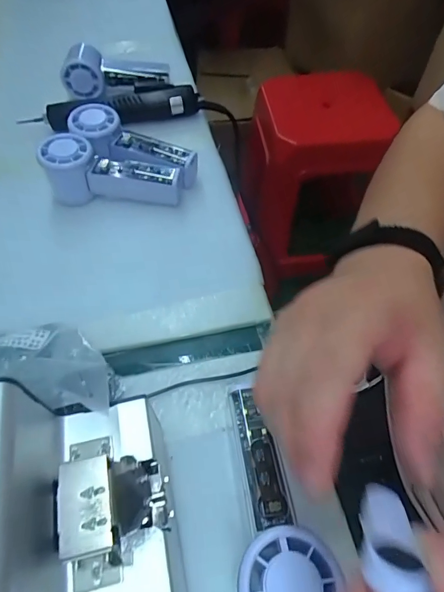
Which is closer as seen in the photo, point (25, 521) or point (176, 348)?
point (25, 521)

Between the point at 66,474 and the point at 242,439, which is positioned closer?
the point at 66,474

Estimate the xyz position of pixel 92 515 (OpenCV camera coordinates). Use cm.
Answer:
(-6.5, 11.0, 19.7)

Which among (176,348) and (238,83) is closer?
(176,348)

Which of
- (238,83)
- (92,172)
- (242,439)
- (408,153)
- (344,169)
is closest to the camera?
(242,439)

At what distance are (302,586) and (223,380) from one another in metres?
0.156

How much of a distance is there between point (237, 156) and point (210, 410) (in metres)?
1.053

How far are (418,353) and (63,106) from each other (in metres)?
0.544

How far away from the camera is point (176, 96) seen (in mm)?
533

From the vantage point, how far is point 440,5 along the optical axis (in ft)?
4.029

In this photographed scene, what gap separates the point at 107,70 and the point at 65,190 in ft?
0.832

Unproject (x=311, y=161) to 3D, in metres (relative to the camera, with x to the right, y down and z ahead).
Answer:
(0.200, -0.302, 0.882)

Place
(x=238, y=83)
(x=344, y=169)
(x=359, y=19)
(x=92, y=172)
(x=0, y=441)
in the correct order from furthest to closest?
(x=238, y=83) > (x=359, y=19) > (x=344, y=169) > (x=92, y=172) > (x=0, y=441)

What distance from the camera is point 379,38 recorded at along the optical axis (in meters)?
1.205

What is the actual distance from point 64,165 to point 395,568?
0.432 meters

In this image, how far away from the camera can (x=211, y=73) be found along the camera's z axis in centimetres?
150.5

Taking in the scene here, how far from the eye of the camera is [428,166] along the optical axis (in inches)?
13.29

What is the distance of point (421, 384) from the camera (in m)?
0.184

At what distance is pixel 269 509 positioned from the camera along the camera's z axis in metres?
0.245

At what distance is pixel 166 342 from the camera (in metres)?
0.367

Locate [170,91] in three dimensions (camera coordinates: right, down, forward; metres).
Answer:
(-0.071, -0.278, 0.536)

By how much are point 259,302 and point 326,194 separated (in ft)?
2.864

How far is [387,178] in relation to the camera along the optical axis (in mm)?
356
